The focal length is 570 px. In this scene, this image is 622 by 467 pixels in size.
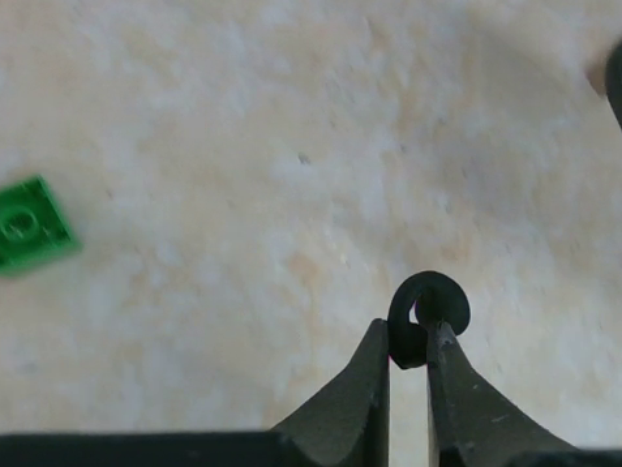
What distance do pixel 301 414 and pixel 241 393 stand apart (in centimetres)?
19.2

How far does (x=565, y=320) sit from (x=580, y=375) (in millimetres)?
33

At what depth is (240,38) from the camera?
31.2 centimetres

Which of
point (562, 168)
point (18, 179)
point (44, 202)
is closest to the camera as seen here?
point (44, 202)

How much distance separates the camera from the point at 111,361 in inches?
10.53

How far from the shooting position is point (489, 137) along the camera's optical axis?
0.32m

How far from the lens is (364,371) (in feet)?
0.35

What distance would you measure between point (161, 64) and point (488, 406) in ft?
0.86

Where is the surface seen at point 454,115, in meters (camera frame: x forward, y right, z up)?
(0.322, 0.084, 0.069)

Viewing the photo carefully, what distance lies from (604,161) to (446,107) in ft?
0.36

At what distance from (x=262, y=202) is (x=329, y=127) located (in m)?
0.06

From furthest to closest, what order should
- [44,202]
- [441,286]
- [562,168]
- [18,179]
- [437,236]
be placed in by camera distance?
1. [562,168]
2. [437,236]
3. [18,179]
4. [44,202]
5. [441,286]

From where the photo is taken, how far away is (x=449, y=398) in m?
0.09

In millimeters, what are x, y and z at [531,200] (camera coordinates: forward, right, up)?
(318, 130, 20)

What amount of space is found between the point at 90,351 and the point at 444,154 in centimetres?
20.4

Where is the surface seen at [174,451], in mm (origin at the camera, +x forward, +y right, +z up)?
(34, -8, -13)

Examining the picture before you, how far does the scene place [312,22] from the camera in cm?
32.1

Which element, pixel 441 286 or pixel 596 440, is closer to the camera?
pixel 441 286

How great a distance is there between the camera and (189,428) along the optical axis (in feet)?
0.87

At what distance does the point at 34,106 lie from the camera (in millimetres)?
288

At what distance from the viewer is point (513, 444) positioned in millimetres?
69

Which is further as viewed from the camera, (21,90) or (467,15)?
(467,15)

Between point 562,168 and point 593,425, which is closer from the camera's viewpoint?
point 593,425
